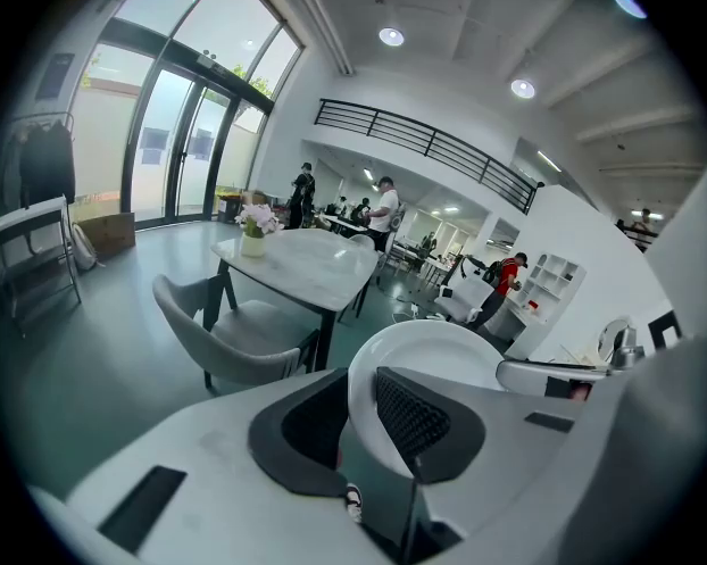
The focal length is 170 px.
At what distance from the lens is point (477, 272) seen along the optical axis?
120.49 inches

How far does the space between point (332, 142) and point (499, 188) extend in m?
4.299

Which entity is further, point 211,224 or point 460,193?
point 460,193

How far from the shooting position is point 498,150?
109.50 inches

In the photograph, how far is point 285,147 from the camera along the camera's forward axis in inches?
132.64

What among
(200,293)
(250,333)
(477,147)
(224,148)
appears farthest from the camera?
(477,147)

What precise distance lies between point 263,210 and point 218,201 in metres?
3.388

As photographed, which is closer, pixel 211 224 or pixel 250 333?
pixel 250 333

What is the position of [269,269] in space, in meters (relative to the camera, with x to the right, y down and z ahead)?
(-0.302, -0.046, 0.588)

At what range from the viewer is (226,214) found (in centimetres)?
282.6

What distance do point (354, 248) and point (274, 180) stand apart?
372.8 cm

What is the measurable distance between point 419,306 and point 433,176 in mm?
3039

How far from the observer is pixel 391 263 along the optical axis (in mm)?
4520

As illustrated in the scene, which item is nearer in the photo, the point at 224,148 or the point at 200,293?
the point at 200,293

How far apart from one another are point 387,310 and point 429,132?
14.198 ft

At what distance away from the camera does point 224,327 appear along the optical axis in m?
0.619

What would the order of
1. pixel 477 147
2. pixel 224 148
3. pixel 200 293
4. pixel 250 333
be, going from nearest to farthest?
pixel 200 293 → pixel 250 333 → pixel 224 148 → pixel 477 147

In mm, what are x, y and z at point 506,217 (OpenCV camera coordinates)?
(3712, -1611, 3182)

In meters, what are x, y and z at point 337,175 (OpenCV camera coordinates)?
(-0.664, -4.153, 6.053)

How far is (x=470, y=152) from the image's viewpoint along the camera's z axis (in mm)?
3029

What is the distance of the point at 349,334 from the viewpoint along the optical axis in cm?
149.4

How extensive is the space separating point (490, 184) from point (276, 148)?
16.668ft

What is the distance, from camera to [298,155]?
3.900m
